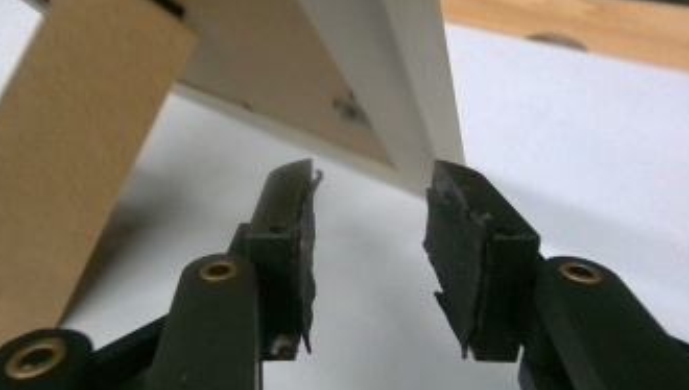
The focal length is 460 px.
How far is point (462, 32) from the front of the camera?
1.022ft

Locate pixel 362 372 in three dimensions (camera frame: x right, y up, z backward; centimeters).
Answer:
(0.7, -7.1, -18.6)

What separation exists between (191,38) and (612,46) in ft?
0.956

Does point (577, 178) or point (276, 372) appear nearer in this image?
point (276, 372)

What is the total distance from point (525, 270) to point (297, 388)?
13.6 centimetres

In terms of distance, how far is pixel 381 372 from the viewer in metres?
0.185

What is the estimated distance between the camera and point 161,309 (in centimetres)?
21.0

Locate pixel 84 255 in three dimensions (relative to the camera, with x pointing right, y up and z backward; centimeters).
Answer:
(-11.0, -2.6, -18.7)

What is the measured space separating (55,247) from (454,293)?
16.8 centimetres

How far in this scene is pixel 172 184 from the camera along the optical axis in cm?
25.5

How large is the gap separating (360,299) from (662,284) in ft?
0.415

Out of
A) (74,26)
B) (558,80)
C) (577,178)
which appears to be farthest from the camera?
(558,80)

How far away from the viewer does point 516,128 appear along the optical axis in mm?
254

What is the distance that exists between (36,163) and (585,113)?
0.267m

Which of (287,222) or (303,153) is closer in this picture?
(287,222)

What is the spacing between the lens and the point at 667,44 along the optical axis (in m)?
0.311

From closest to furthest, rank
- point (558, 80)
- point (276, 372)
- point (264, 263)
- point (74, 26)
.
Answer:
point (264, 263), point (74, 26), point (276, 372), point (558, 80)

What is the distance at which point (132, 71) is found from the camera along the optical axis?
0.501 ft

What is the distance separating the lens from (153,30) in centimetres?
14.9

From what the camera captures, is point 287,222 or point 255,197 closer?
point 287,222

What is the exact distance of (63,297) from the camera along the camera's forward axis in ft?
0.643

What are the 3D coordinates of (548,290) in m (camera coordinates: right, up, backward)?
(0.030, -0.014, -0.068)
